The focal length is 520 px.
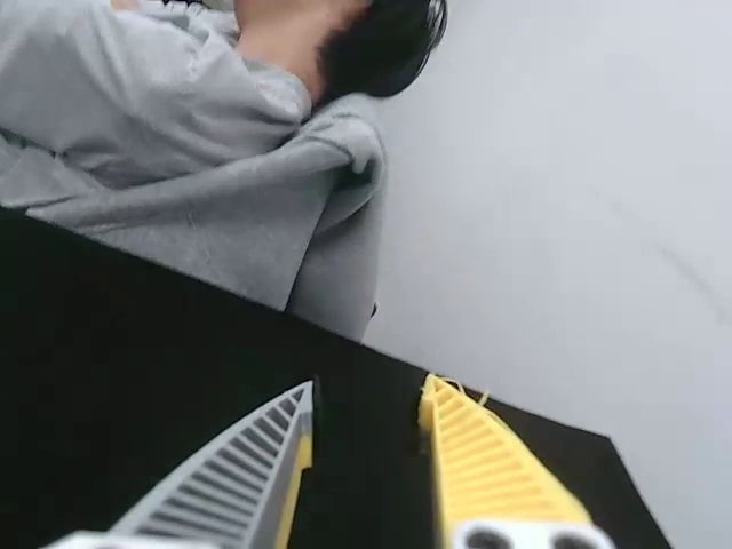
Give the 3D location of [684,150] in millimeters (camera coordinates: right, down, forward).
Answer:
(473, -172, 747)

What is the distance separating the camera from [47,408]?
0.292 metres

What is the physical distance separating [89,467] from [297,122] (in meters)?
0.326

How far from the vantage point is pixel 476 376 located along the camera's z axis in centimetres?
91.4

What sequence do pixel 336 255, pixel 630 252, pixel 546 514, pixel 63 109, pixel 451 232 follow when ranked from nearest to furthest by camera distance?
pixel 546 514 → pixel 63 109 → pixel 336 255 → pixel 630 252 → pixel 451 232

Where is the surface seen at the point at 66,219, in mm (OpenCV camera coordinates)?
(-236, -42, 428)

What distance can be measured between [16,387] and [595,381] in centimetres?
71.0

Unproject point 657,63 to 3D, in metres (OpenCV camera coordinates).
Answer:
(0.476, -0.325, 0.819)

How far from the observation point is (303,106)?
504 mm

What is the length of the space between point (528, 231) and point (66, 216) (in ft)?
2.394

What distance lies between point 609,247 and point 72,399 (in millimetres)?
742

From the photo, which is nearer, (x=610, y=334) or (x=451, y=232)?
(x=610, y=334)

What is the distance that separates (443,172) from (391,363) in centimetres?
70.9

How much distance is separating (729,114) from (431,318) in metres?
0.580

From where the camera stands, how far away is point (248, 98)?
451mm

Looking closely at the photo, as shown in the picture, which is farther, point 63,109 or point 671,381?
point 671,381

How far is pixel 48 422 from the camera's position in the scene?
0.944 ft

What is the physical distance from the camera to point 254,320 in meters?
0.449

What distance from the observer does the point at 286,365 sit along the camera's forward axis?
0.432 metres

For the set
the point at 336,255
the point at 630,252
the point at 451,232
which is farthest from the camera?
the point at 451,232

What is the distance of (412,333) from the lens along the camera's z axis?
107.8 cm

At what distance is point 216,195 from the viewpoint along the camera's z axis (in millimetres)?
454

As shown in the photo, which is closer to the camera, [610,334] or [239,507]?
[239,507]
